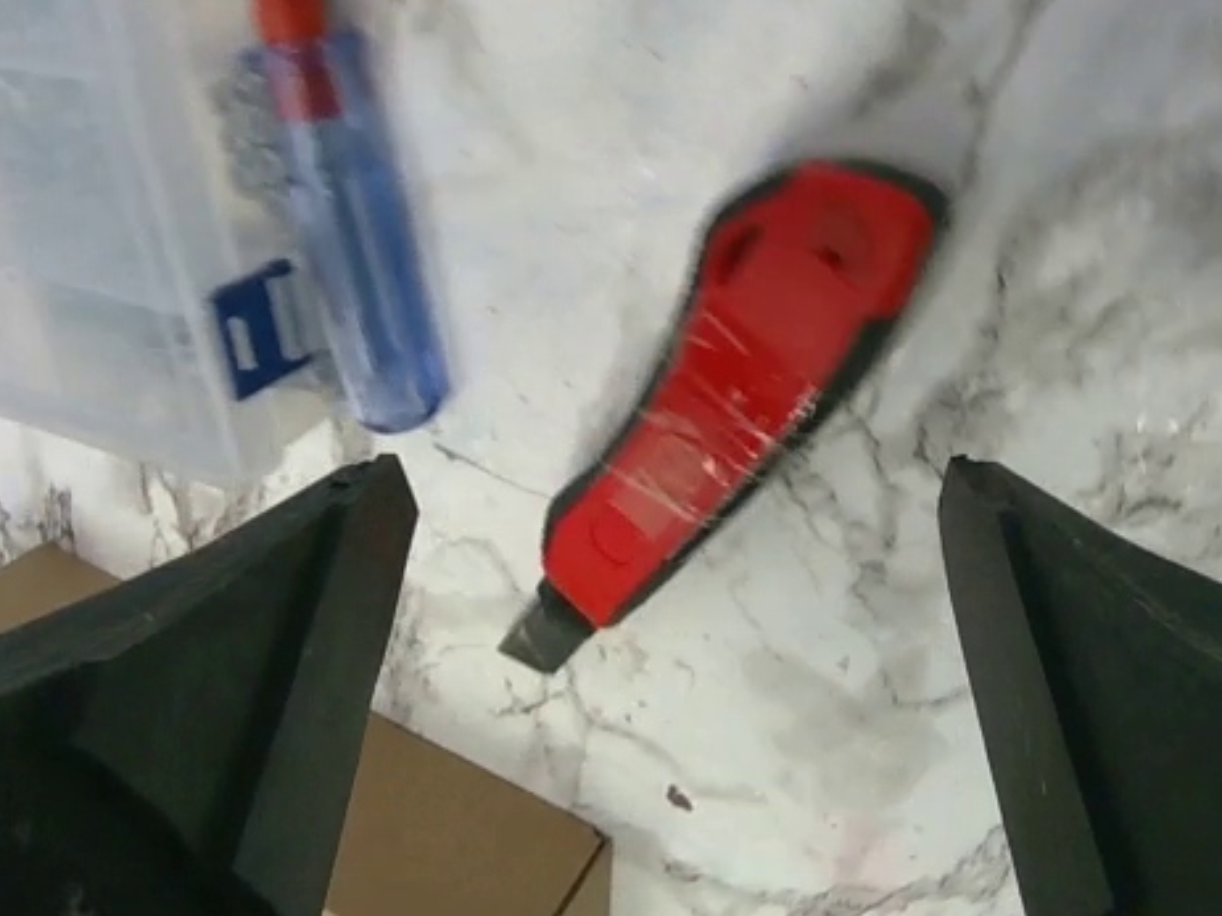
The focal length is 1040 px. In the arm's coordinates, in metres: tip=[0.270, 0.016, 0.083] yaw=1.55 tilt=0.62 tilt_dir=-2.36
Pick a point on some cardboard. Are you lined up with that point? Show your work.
Cardboard: pixel (465, 883)
Going straight down, the gripper lands at: (806, 352)
Error right in the image ~ -0.101 m
Error up in the image ~ -0.192 m
Image right, in the arm's axes = (cos(yaw), sin(yaw)) = (cos(1.55), sin(1.55)) = (0.021, 1.000)
Image up, in the arm's axes = (-sin(yaw), cos(yaw)) = (-1.000, 0.021)
Move = error right * image right + error up * image up = -0.101 * (0.021, 1.000) + (-0.192) * (-1.000, 0.021) = (0.190, -0.105) m
Target = tip + move = (0.270, 0.016) + (0.190, -0.105) = (0.460, -0.089) m
Distance to move = sqrt(0.190**2 + (-0.105)**2) = 0.217 m
Lined up (within 0.02 m)? 0.217 >= 0.02, so no
